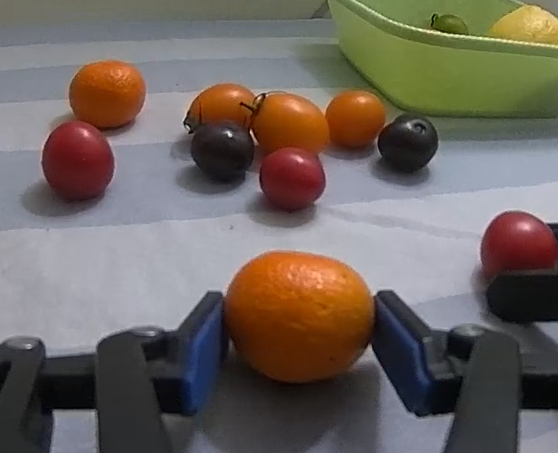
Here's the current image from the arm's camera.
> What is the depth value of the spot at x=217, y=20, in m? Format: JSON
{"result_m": 0.491}
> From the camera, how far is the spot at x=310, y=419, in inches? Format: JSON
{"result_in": 6.1}
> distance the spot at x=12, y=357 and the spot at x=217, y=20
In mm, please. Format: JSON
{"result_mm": 453}
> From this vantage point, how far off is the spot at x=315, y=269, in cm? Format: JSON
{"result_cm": 14.3}
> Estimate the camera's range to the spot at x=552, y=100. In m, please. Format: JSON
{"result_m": 0.337}
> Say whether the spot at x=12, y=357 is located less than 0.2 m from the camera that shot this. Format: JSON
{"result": true}
